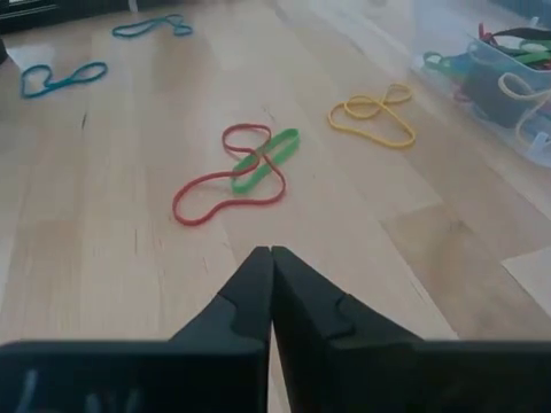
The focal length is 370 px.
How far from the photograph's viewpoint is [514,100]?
27.6 centimetres

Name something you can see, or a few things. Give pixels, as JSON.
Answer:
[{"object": "green band", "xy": [282, 140]}]

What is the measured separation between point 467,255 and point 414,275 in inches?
1.41

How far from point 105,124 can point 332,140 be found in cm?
20.8

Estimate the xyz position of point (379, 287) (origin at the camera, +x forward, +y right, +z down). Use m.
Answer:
(0.213, 0.057, 0.045)

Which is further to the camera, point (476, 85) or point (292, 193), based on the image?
point (476, 85)

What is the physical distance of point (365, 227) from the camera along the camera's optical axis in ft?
0.795

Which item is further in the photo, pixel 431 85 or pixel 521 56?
pixel 431 85

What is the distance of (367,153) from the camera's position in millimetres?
292

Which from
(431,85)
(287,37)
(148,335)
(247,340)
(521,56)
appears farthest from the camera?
(287,37)

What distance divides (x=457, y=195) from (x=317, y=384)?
0.738ft

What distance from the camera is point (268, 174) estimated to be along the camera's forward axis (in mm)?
279

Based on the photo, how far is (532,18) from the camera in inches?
17.30

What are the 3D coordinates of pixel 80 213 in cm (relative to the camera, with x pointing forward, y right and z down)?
(25.6, -14.1, 0.5)

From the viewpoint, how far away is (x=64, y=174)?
0.287 metres

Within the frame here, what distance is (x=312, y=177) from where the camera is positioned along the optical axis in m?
0.276

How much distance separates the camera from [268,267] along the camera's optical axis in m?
0.089

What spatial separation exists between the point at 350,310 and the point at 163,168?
0.247 m
